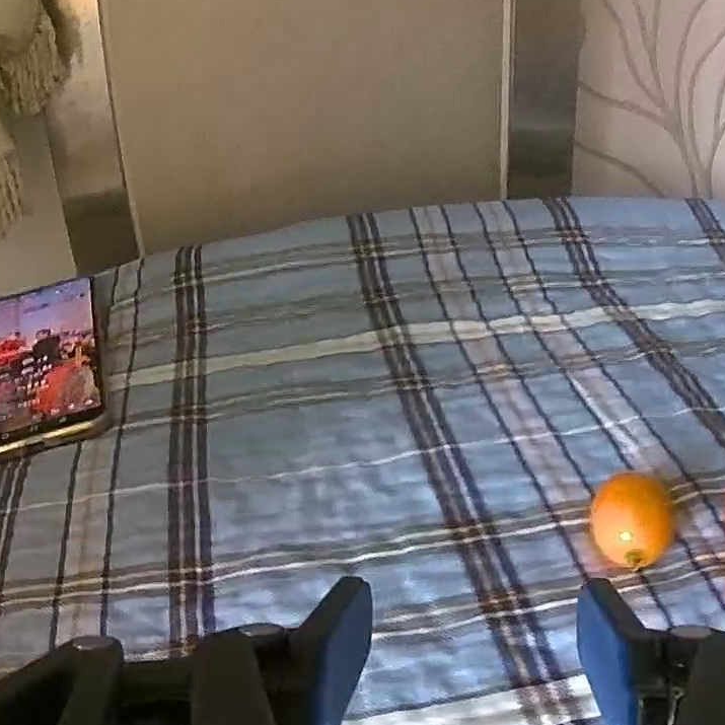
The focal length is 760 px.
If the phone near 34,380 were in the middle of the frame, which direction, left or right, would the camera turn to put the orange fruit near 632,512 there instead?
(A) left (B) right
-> (B)
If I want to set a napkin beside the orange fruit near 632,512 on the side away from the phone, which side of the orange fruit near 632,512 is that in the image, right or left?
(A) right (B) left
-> (A)
